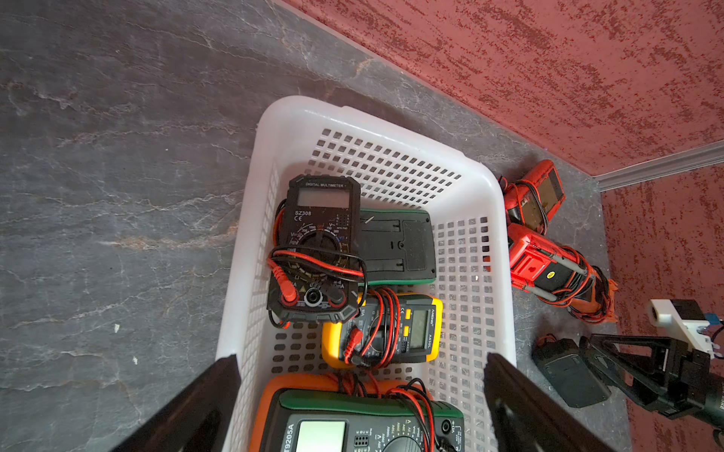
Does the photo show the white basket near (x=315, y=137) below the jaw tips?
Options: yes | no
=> no
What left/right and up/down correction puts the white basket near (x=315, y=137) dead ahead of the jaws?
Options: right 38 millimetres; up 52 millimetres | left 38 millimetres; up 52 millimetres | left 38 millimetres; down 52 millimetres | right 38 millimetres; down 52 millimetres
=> left 38 millimetres; up 52 millimetres
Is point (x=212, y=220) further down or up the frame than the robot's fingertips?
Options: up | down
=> up
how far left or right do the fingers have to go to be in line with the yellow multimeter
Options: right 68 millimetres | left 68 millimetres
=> right 68 millimetres
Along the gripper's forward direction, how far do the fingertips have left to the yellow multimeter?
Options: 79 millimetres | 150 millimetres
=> 150 millimetres
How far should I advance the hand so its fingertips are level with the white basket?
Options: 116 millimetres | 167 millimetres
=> 167 millimetres
